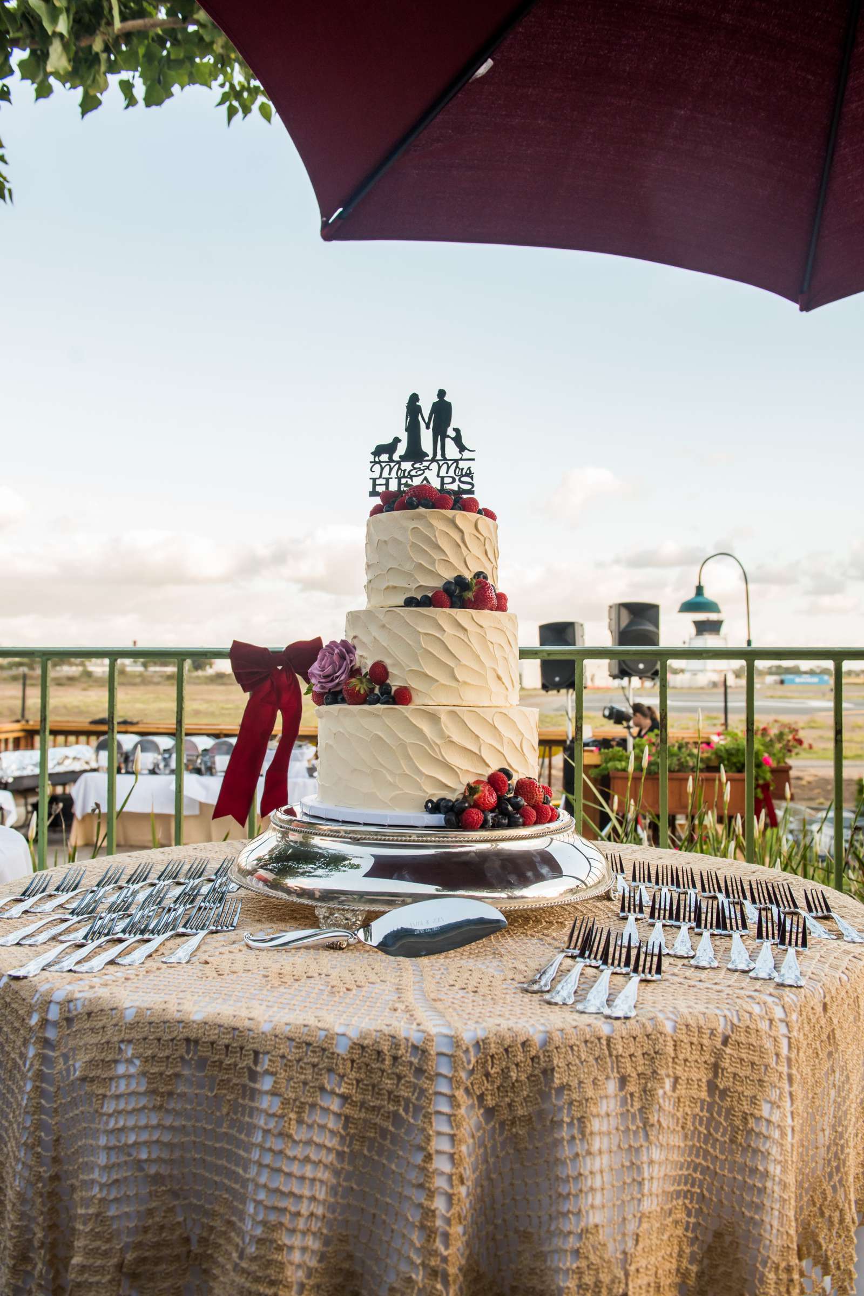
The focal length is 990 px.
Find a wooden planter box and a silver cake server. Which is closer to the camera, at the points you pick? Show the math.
Wooden planter box: at (681, 795), depth ≈ 434.7 cm
Silver cake server: at (402, 931), depth ≈ 95.9 cm
Depths: 95.9 < 434.7
Answer: silver cake server
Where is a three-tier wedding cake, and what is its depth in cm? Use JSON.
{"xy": [424, 668], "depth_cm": 128.5}
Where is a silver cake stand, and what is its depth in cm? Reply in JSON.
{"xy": [417, 866], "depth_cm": 108.1}
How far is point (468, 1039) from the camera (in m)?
0.782
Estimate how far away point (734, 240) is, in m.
1.760
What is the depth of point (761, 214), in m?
1.701
